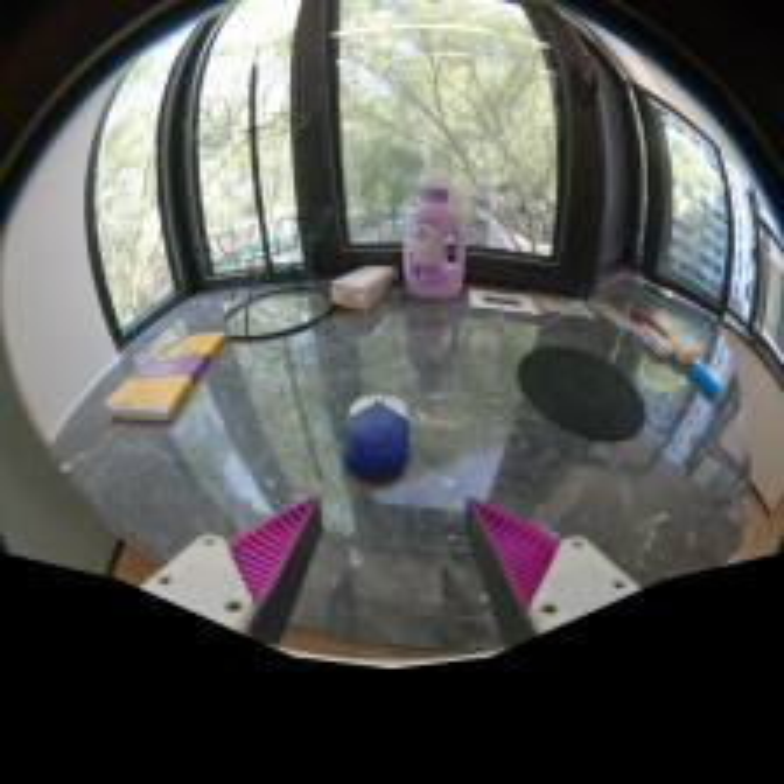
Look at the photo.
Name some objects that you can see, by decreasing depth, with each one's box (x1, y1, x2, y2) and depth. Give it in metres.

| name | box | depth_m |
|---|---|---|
| black wire stand | [224, 206, 332, 343] | 0.792 |
| white card | [469, 287, 542, 315] | 0.627 |
| purple detergent bottle | [402, 172, 466, 298] | 0.590 |
| small white box | [332, 266, 396, 312] | 0.568 |
| yellow book | [158, 332, 228, 360] | 0.490 |
| round black mat | [518, 346, 644, 441] | 0.372 |
| yellow book | [105, 374, 192, 420] | 0.366 |
| blue computer mouse | [343, 396, 410, 476] | 0.275 |

